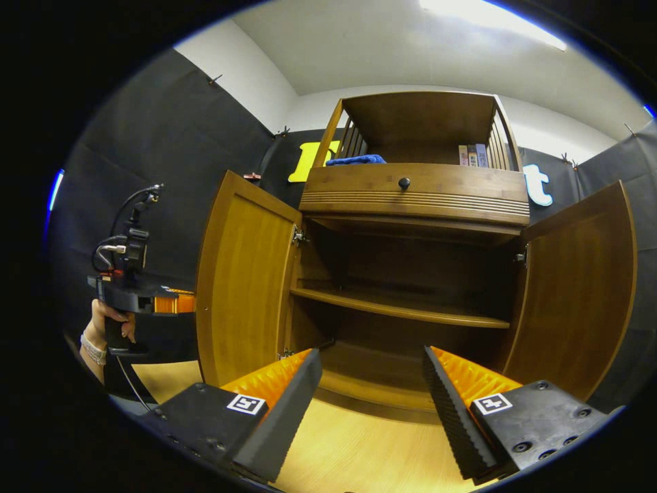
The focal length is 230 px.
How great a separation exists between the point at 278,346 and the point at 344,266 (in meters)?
0.49

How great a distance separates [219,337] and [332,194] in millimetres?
483

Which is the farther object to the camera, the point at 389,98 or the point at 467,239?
the point at 389,98

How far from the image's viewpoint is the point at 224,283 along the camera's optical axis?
1.323 feet

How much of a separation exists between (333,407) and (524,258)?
0.68m

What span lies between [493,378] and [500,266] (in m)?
0.58

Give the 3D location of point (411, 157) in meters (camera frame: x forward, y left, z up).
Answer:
(0.936, -0.386, 0.499)

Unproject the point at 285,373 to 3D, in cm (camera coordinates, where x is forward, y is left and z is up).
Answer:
(11.1, 3.1, -8.6)

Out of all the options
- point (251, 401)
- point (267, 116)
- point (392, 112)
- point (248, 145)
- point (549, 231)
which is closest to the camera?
point (251, 401)

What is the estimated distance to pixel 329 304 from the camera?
82.2 cm

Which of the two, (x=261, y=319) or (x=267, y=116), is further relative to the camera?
(x=267, y=116)

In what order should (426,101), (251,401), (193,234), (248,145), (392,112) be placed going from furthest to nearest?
1. (248,145)
2. (193,234)
3. (392,112)
4. (426,101)
5. (251,401)

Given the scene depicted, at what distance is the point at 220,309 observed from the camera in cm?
39.0

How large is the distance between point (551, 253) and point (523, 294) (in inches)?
5.16

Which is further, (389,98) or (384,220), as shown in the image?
(389,98)

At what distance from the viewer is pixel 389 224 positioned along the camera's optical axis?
1.744 feet

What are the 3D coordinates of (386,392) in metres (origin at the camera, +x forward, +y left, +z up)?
(0.494, -0.144, -0.489)

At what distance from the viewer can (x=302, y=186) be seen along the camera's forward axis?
1209 millimetres

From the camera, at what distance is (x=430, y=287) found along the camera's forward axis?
0.78m

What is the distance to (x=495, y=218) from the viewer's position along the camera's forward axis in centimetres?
37.2

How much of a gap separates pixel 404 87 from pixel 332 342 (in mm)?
2469

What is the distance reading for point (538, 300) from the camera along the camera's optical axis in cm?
24.5

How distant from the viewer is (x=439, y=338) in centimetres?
72.1
